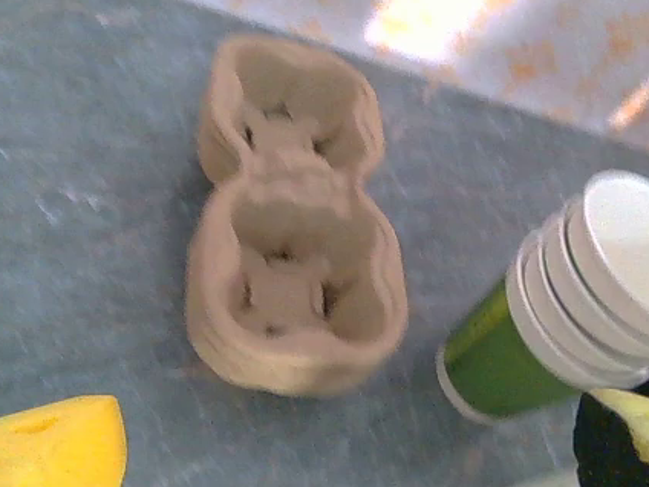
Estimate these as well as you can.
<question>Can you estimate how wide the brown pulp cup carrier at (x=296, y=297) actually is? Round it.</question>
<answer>That'd be about 4 inches.</answer>
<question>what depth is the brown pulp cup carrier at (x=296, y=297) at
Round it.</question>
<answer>Roughly 13 inches from the viewpoint.</answer>
